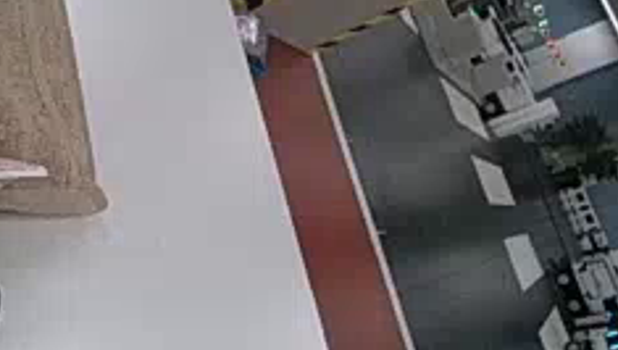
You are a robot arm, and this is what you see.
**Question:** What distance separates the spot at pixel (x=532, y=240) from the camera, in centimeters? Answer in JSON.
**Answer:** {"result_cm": 807.4}

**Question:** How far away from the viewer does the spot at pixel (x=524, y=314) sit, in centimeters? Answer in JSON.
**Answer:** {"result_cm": 592.3}

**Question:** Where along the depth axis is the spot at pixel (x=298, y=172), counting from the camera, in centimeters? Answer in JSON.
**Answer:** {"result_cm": 254.3}

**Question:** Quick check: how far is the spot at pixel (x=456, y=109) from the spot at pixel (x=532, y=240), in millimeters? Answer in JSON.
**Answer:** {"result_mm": 2330}

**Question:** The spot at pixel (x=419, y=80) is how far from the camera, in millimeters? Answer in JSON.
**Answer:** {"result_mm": 5698}

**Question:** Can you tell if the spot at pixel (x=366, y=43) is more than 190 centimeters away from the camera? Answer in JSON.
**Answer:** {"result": true}

